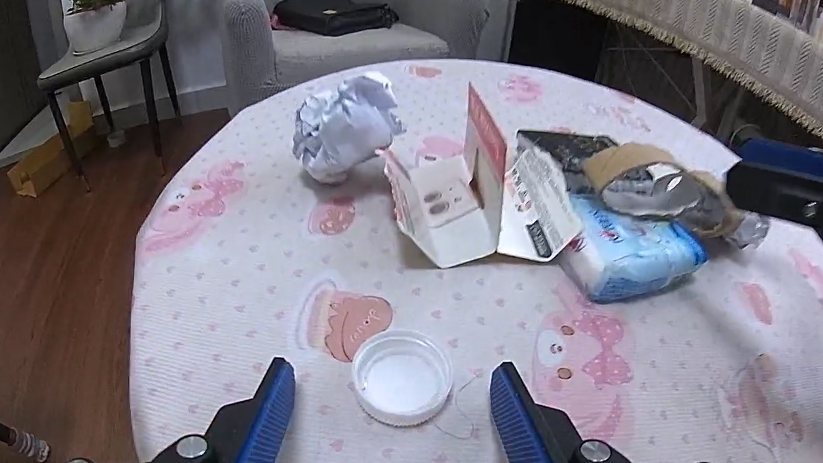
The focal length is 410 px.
If this photo were mirrored horizontally, which would appear on the left, the white plastic lid or the blue packet @ 619,258?
Answer:
the blue packet
If a robot misplaced the blue packet @ 619,258 onto the white plastic lid's location, which direction in the image fixes it, right or left?
Answer:
right
